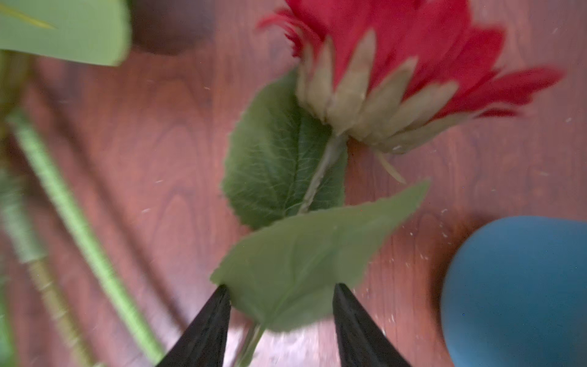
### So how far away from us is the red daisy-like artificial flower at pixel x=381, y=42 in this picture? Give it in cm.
6

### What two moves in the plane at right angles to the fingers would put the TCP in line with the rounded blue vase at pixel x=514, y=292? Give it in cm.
10 right, then 1 up

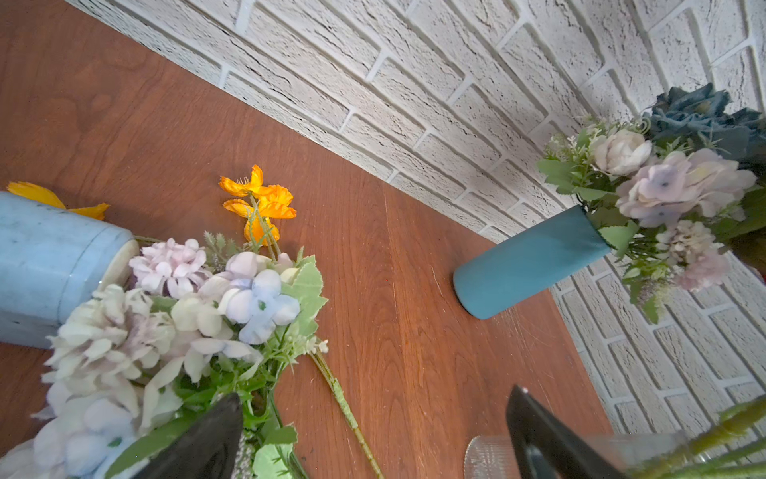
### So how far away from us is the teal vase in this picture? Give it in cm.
39

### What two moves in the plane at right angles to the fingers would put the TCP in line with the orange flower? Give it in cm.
13 left, then 0 up

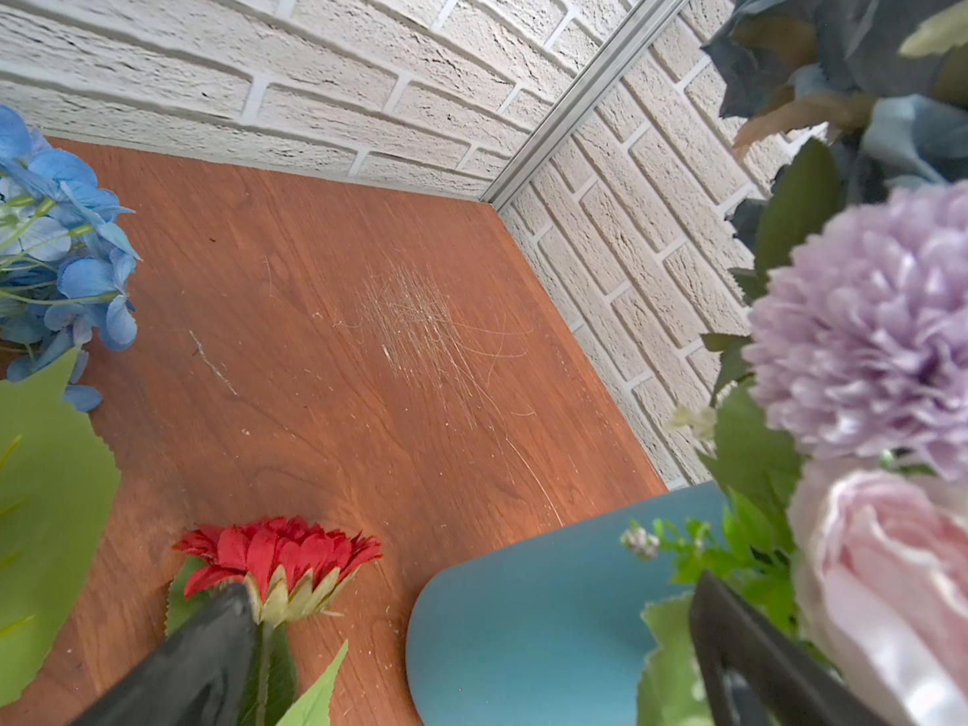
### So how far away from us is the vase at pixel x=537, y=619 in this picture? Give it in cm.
22

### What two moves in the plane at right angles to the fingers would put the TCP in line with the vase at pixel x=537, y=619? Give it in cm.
3 right, then 12 down

